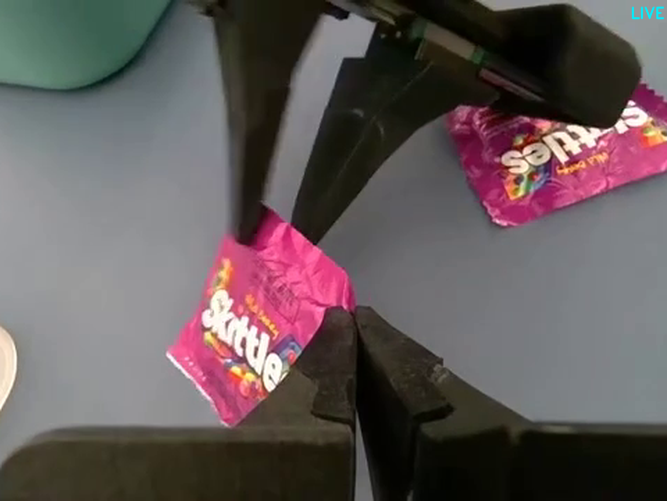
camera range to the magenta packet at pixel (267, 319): 13.9 centimeters
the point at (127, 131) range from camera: 23.4 centimeters
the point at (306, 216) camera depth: 16.3 centimeters
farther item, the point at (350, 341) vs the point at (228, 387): the point at (228, 387)
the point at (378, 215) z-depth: 20.2 centimeters
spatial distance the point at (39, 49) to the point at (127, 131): 5.5 centimeters
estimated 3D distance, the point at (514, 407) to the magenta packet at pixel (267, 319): 9.5 centimeters
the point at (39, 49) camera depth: 21.5 centimeters
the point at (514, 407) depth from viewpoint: 16.4 centimeters
